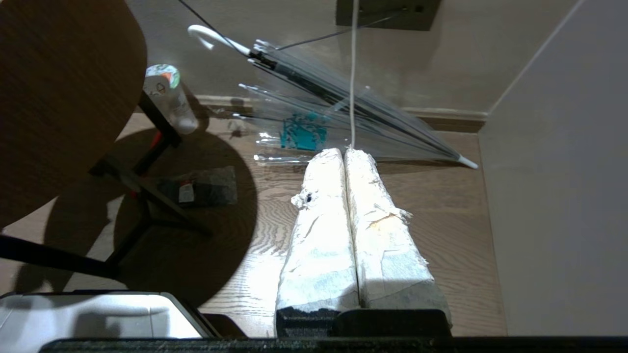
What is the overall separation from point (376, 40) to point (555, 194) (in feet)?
1.453

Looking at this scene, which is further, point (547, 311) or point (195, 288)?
point (195, 288)

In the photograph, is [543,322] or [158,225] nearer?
[543,322]

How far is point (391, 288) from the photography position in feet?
0.232

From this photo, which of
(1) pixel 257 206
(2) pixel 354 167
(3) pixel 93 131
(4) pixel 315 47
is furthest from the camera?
(1) pixel 257 206

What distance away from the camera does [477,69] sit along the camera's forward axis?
27.47 inches

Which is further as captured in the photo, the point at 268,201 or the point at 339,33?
the point at 268,201

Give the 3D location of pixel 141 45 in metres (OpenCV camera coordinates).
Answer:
(-0.223, -0.171, 0.402)

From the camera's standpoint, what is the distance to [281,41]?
2.134ft

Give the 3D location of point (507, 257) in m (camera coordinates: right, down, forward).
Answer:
(0.433, 0.178, 0.701)

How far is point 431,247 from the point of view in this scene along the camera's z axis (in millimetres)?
768

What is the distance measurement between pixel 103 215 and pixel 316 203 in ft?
2.975

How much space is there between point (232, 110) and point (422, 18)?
54.9 centimetres

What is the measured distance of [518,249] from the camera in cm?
66.1

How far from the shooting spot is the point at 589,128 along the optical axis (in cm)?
49.6

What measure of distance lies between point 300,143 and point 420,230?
1.210 ft

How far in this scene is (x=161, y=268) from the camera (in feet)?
2.406

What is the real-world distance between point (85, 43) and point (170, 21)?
0.390 metres

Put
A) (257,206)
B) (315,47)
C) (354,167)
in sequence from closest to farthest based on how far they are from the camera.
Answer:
(354,167) → (315,47) → (257,206)

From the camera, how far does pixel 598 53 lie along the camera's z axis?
19.27 inches

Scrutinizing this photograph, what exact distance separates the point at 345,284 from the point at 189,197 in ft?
2.647

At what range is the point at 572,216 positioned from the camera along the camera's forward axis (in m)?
0.519

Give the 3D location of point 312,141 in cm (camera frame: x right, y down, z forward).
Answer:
(-0.5, -8.3, 71.6)
